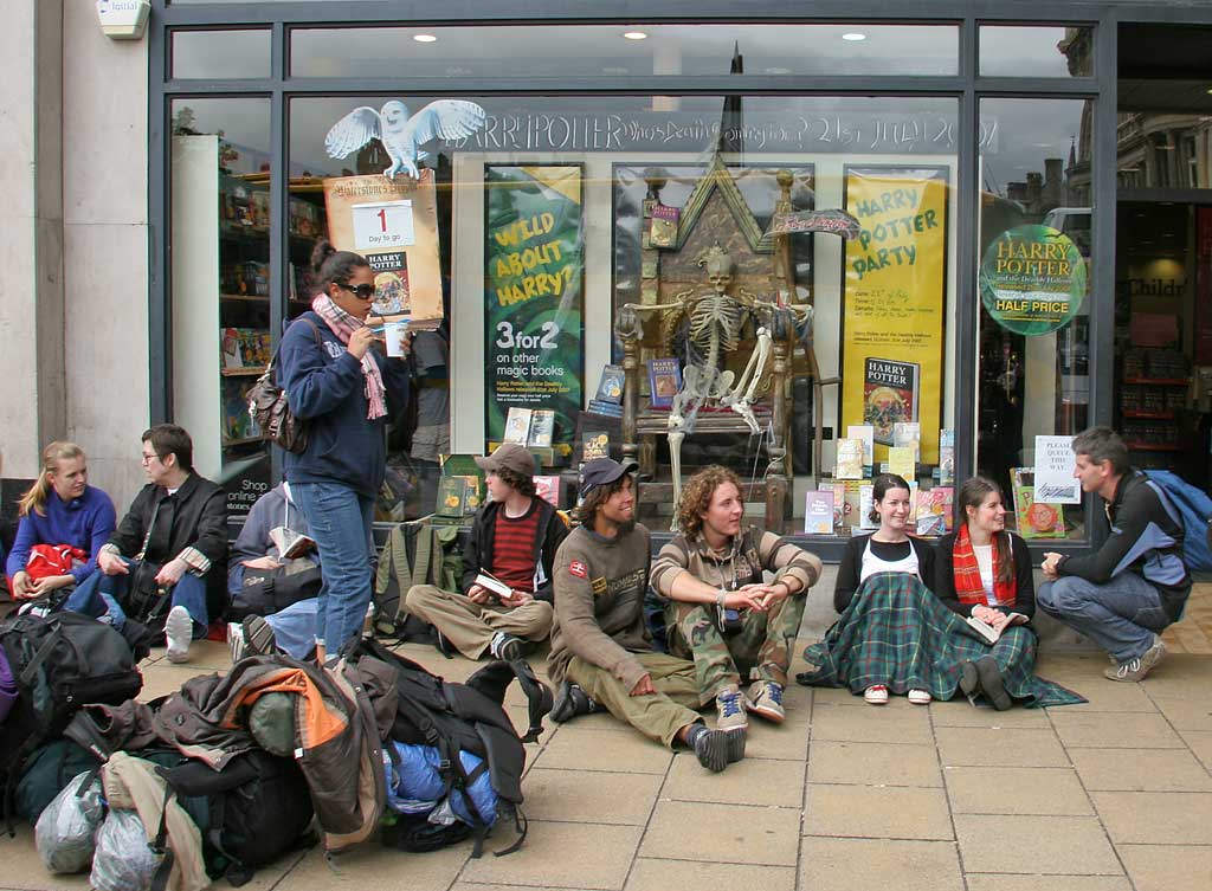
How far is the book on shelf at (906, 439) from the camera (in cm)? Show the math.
Endpoints: (912, 421), (912, 461)
True size ≈ 22.2 cm
Apparent size = 461 - 421 = 40 px
Focal length ≈ 1380 px
Distance from the camera = focal length · true size / apparent size = 1380 · 22.2 / 40 = 765.9 cm
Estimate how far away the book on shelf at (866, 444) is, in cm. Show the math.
Endpoints: (867, 425), (867, 475)
True size ≈ 28.2 cm
Apparent size = 475 - 425 = 50 px
Distance from the camera = focal length · true size / apparent size = 1380 · 28.2 / 50 = 778.3 cm
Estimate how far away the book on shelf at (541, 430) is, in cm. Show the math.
Endpoints: (543, 409), (539, 447)
True size ≈ 22.3 cm
Apparent size = √((543 - 539)² + (447 - 409)²) = 38 px
Distance from the camera = focal length · true size / apparent size = 1380 · 22.3 / 38 = 809.8 cm
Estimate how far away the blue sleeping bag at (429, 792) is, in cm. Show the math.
Endpoints: (385, 779), (496, 795)
True size ≈ 33.9 cm
Apparent size = √((496 - 385)² + (795 - 779)²) = 112 px
Distance from the camera = focal length · true size / apparent size = 1380 · 33.9 / 112 = 417.7 cm
